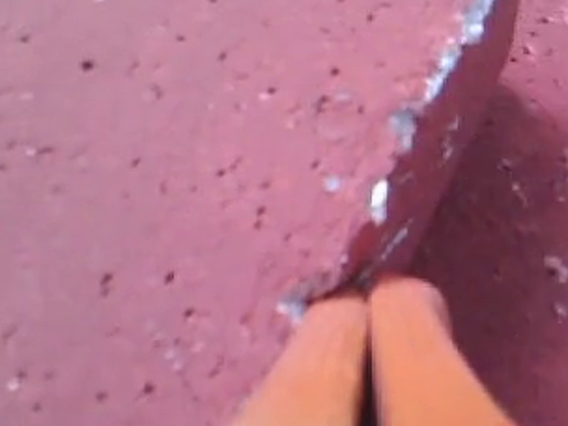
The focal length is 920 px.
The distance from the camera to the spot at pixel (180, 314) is 12.3 cm.
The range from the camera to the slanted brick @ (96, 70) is 13.2 cm.
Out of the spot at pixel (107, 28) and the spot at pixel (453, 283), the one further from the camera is the spot at pixel (453, 283).
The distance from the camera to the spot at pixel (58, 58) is 13.3 cm.
